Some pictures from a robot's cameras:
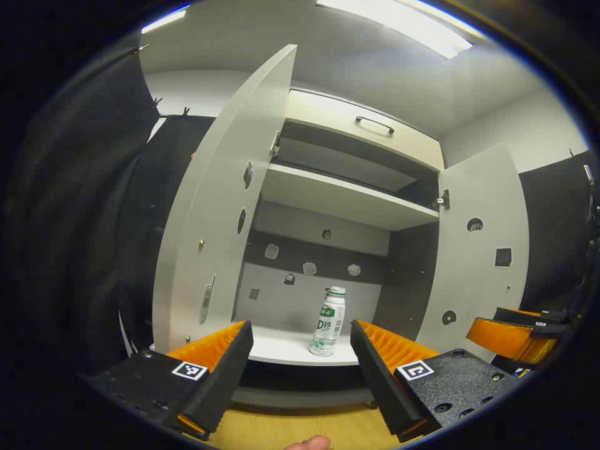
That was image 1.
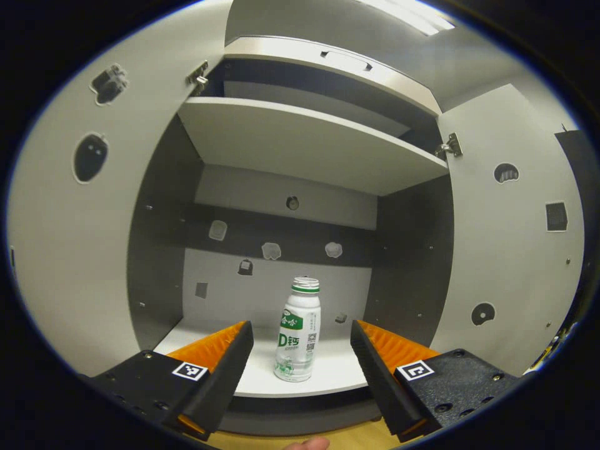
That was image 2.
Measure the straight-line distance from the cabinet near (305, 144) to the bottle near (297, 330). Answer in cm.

32.7

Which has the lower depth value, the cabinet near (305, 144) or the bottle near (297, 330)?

bottle

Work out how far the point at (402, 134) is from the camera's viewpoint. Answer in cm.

43.9

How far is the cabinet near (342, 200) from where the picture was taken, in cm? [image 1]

50.9

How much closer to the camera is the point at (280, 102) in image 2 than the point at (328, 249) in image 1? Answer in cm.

25.8

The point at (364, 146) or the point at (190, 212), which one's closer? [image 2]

point at (364, 146)

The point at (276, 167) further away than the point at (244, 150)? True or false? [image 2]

True

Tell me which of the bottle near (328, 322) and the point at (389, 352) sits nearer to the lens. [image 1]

point at (389, 352)

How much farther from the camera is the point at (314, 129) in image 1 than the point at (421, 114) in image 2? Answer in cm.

13.2

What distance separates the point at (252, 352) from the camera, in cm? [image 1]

34.4

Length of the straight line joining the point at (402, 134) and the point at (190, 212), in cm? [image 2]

58.5

